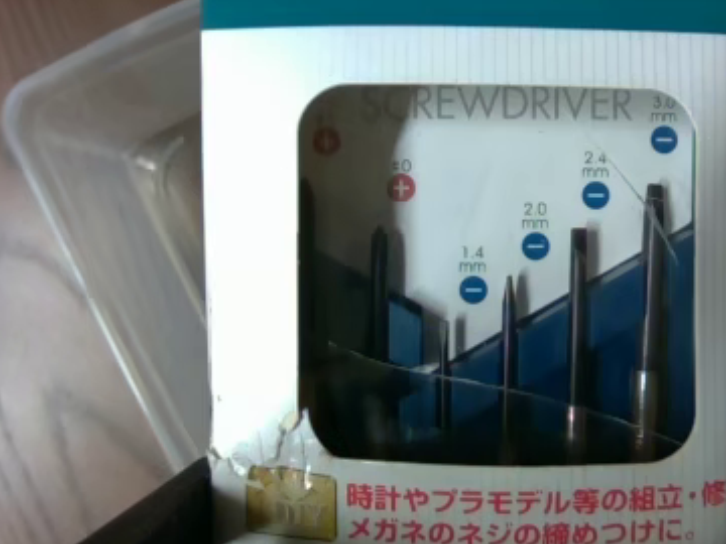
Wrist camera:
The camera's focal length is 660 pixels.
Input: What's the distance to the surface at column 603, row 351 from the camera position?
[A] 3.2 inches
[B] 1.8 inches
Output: A
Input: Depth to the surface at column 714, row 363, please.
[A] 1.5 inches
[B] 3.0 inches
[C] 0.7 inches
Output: B
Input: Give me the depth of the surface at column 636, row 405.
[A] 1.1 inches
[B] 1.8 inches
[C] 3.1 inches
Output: C
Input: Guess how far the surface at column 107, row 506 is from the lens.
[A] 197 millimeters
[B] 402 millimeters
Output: B
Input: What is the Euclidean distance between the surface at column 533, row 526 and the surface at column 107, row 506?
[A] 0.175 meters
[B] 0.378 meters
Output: B
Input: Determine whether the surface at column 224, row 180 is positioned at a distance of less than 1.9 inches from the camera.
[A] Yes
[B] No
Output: B
